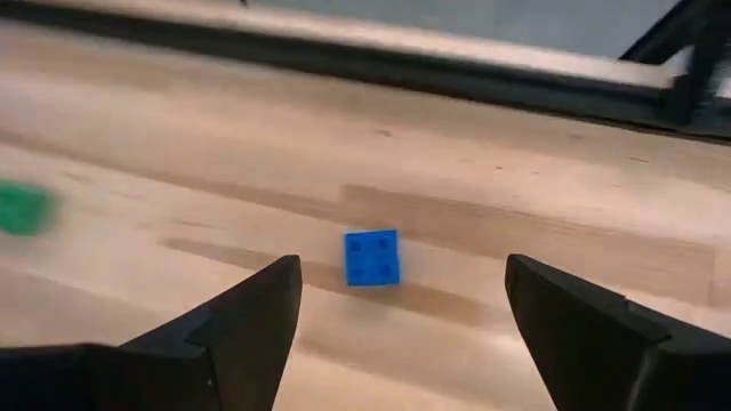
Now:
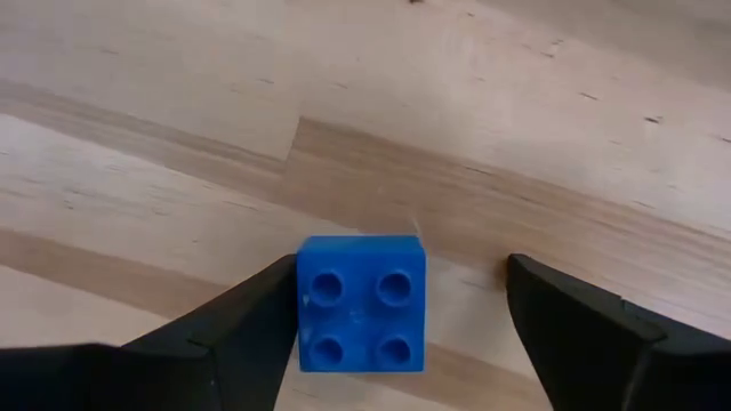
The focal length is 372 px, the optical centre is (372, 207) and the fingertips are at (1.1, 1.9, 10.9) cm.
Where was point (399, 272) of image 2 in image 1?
[385, 237]
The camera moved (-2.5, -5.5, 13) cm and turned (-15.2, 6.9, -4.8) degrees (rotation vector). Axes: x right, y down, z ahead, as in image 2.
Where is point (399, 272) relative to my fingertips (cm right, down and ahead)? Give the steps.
Match in image 1: (385, 237)
Lens distortion: small
Without the rotation = (385, 237) rotated by (15.2, -6.9, 4.8) degrees = (341, 136)
Shift in y = 136 - 272 = -136 px
Pixels from centre = 136 - 207 = -71 px
Depth = (focal length * move down - pixels from centre * move ahead) / shift = (372 * (-5.5) - (-71) * 13) / (-136) = (-2046 - (-923)) / (-136) = -1123 / (-136) = 8.3 cm
Right of the camera = (x - centre x) * depth / focal length = (399 - 372) * 8.3 / 372 = 0.6 cm
Down from the camera = (y - centre y) * depth / focal length = (272 - 207) * 8.3 / 372 = 1.5 cm
Offset = (right, down, depth) - fingertips = (0.6, 1.5, 8.3) - (1.1, 1.9, 10.9) = (-0.5, -0.4, -2.6) cm
Would the fingertips close on that exact spot? maybe
